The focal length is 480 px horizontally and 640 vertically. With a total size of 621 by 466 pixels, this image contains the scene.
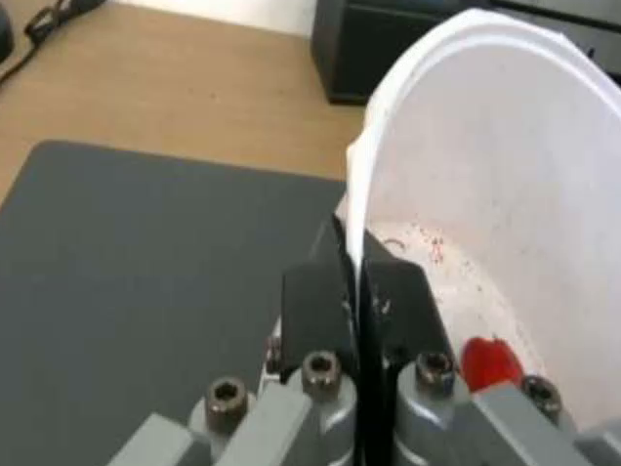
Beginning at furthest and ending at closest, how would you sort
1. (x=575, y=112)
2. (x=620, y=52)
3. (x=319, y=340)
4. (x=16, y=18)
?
(x=620, y=52)
(x=16, y=18)
(x=575, y=112)
(x=319, y=340)

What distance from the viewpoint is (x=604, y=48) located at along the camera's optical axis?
10.039 feet

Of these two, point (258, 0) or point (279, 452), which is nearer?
point (279, 452)

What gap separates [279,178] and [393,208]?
0.248 meters

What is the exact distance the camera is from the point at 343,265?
124mm

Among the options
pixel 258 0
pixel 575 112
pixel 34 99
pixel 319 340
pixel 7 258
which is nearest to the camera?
pixel 319 340

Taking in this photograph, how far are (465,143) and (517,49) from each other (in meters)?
0.036

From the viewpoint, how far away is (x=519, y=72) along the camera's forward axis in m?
0.197

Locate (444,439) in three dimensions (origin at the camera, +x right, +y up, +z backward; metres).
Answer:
(0.025, -0.029, -0.089)

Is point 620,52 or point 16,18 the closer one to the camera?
point 16,18

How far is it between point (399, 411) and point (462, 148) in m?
0.143

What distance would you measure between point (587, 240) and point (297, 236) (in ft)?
0.746

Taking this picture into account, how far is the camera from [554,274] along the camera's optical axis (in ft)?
0.783

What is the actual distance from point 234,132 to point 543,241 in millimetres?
331

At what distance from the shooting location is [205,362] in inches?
12.33

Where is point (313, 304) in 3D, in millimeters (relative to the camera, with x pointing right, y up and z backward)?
(1, -13, -112)

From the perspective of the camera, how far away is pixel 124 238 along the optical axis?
369 millimetres

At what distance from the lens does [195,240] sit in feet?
1.253

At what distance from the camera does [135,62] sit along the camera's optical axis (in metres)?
0.549

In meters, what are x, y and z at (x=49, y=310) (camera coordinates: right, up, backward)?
(-0.176, -0.039, -0.316)

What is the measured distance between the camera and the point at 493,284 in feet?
0.806

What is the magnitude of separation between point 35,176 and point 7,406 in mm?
175
